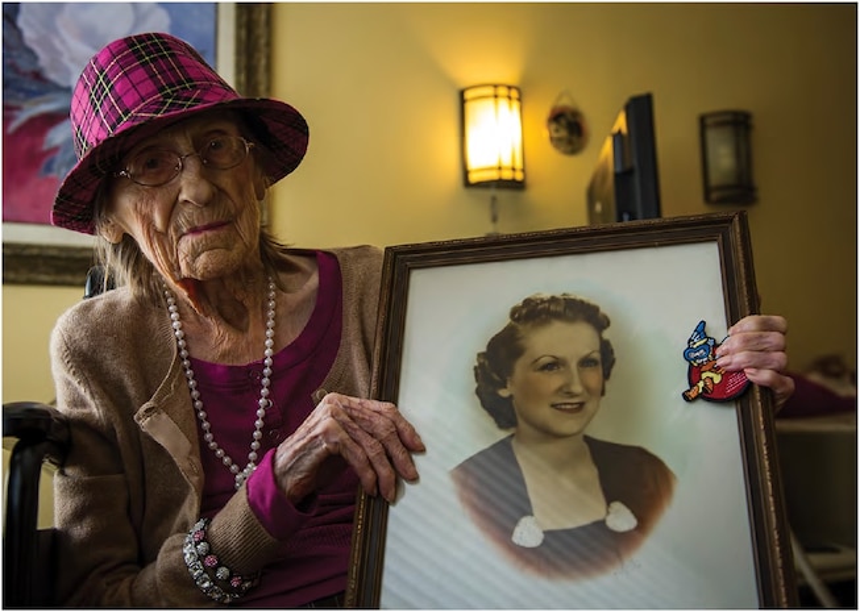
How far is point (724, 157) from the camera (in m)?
3.547
